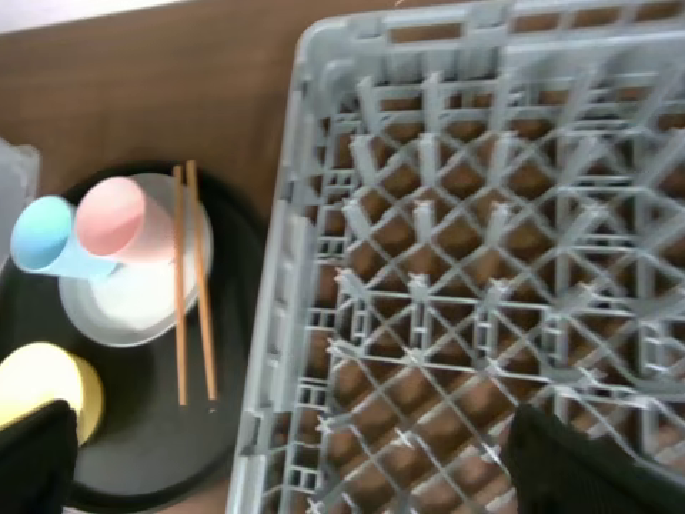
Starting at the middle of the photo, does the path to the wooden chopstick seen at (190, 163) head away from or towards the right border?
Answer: away from
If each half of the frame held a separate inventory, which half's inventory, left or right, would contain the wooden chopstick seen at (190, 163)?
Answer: left
